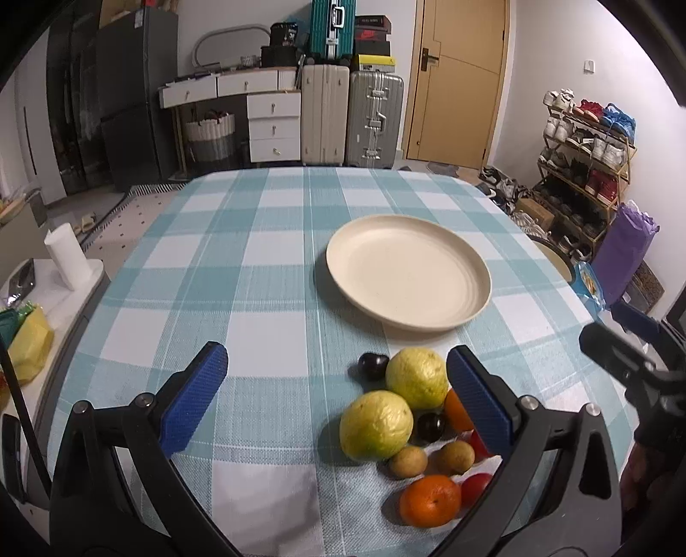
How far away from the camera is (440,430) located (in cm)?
15.3

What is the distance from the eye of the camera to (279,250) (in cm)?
33.4

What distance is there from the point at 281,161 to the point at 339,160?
0.402m

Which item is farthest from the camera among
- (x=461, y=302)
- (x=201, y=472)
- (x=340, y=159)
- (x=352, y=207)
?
(x=340, y=159)

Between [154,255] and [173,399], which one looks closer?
[173,399]

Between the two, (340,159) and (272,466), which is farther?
(340,159)

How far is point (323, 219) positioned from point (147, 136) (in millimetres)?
1796

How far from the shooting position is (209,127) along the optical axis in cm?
138.2

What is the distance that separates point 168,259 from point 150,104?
1.737 m

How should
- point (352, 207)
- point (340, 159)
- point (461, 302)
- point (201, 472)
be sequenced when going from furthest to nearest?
point (340, 159)
point (352, 207)
point (461, 302)
point (201, 472)

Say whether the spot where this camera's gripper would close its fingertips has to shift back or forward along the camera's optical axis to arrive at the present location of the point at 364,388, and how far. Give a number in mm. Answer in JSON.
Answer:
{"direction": "forward", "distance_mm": 69}

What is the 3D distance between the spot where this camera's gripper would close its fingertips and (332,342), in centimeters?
10.8

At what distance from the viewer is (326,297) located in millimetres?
277

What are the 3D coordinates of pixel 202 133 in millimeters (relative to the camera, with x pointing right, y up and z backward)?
(-875, 881, -1401)

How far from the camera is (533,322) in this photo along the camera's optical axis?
0.834 feet

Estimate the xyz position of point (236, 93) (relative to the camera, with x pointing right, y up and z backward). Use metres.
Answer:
(-0.629, 1.092, -1.299)

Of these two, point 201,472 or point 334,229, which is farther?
point 334,229

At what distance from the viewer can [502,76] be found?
63.35 inches

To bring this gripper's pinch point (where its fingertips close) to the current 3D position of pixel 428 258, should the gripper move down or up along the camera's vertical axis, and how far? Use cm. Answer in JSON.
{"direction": "up", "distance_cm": 4.7}

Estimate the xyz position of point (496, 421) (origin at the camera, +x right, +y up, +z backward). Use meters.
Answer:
(0.050, -0.048, -0.061)

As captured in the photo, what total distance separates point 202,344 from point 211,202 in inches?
12.04

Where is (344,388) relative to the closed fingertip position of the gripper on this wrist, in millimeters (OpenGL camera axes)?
(7, -63, -68)

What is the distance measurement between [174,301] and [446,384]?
280 millimetres

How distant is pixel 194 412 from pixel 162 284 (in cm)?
25.9

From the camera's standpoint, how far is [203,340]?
221 millimetres

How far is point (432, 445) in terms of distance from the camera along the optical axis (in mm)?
160

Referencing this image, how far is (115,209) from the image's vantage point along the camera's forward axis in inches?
52.71
